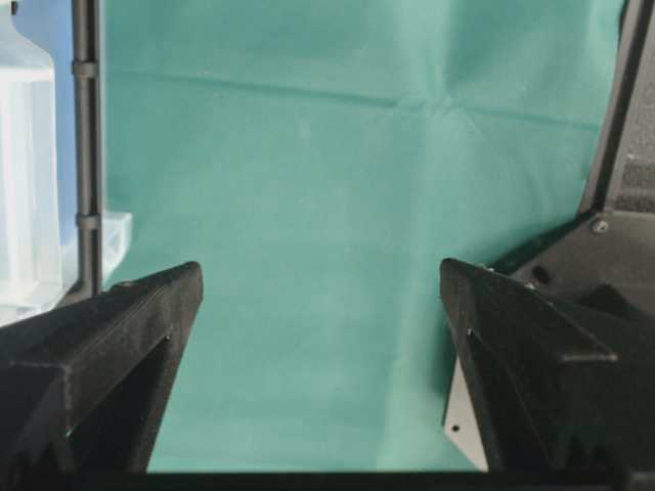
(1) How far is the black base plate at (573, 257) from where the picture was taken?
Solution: Maybe 35.9 cm.
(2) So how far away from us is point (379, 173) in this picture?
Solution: Looks like 36.4 cm.
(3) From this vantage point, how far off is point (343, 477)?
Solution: I'd estimate 7.8 cm.
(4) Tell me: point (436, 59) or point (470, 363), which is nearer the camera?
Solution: Point (470, 363), I think.
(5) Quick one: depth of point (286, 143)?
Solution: The camera is 35.7 cm from point (286, 143).
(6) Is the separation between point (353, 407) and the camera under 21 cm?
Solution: no
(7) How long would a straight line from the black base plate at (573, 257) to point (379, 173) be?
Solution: approx 11.4 cm
